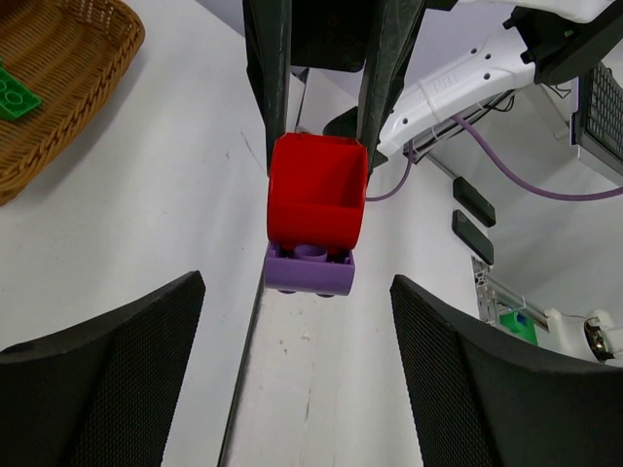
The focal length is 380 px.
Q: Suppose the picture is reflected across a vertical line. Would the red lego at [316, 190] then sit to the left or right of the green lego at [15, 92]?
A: left
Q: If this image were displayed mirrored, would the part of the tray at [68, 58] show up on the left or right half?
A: right
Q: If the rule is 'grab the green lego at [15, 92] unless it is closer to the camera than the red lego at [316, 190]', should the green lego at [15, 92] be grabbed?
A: yes
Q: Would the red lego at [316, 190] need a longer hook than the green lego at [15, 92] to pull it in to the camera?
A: no
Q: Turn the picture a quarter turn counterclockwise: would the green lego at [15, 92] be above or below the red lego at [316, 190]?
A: below
